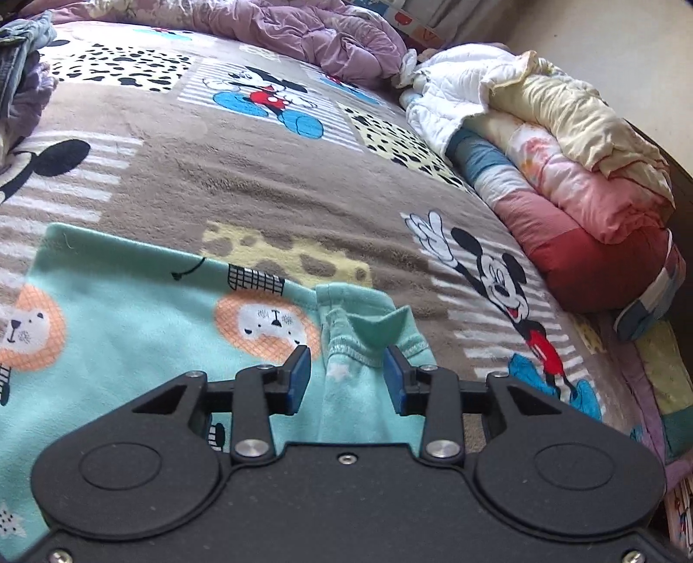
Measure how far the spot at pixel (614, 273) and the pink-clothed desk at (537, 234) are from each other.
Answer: not in frame
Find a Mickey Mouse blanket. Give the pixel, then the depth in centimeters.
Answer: (243, 182), 26.6 centimeters
